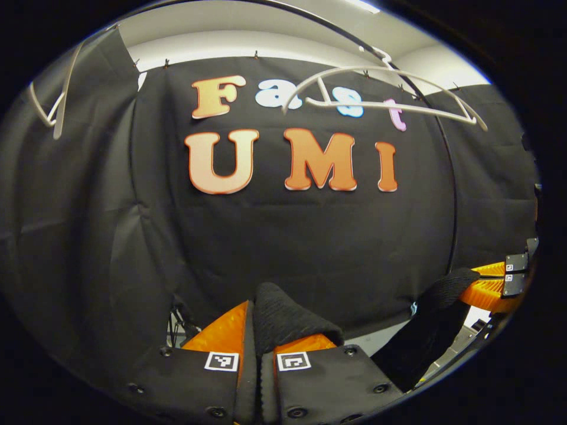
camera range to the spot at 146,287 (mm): 606
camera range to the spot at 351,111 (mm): 749
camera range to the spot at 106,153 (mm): 457
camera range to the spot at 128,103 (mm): 529
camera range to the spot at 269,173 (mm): 769
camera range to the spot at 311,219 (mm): 829
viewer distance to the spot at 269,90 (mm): 719
